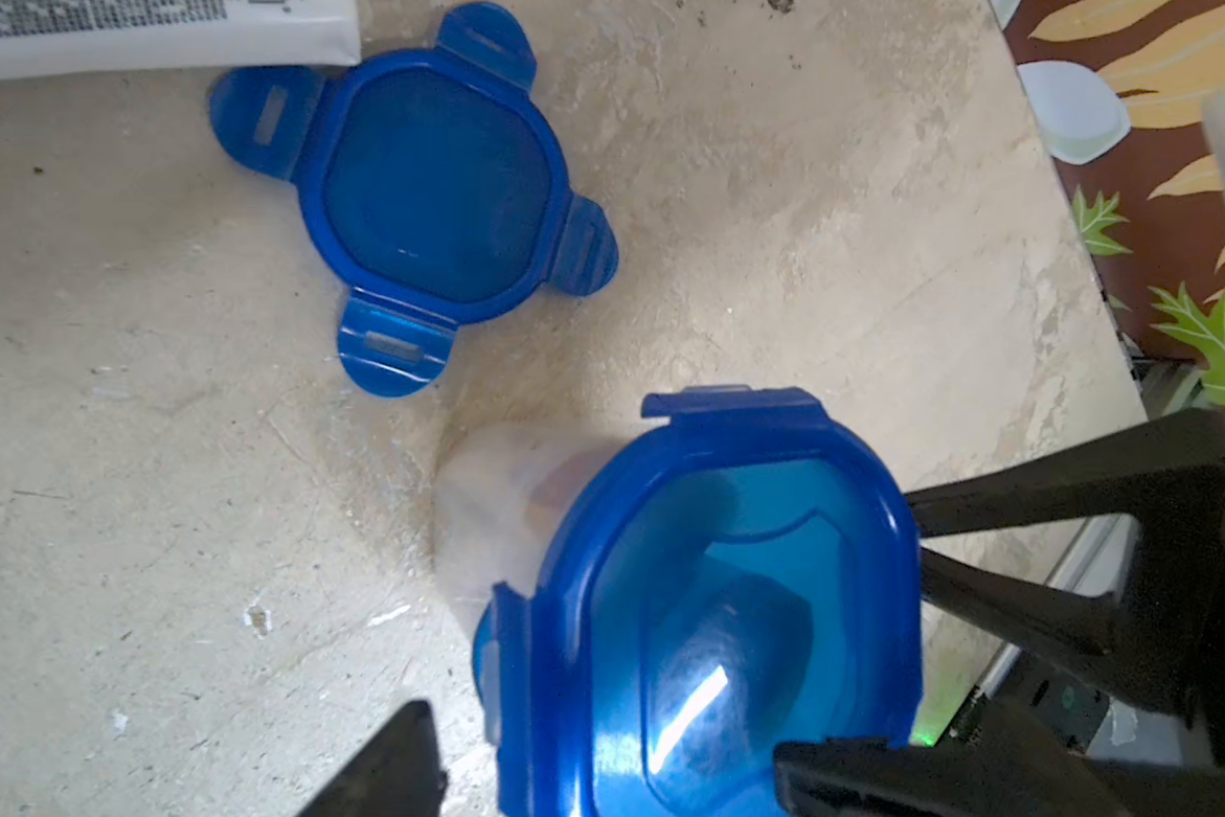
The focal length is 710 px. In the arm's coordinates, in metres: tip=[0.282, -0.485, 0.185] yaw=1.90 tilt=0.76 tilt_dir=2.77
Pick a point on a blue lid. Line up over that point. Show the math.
Blue lid: pixel (418, 155)
Where the gripper would land: (633, 685)
Gap right in the picture ≈ -0.015 m
Gap up in the picture ≈ 0.121 m
Picture right, in the arm's axes = (cos(yaw), sin(yaw)) = (cos(1.90), sin(1.90)) = (-0.323, 0.946)
Picture up, in the arm's axes = (-sin(yaw), cos(yaw)) = (-0.946, -0.323)
Move = gap right × picture right + gap up × picture up = -0.015 × (-0.323, 0.946) + 0.121 × (-0.946, -0.323) = (-0.110, -0.053) m
New position = tip + move = (0.282, -0.485) + (-0.110, -0.053) = (0.172, -0.538) m
Distance to move = √((-0.110)² + (-0.053)²) = 0.122 m
Lined up already (within 0.02 m)? 0.122 ≥ 0.02, so no
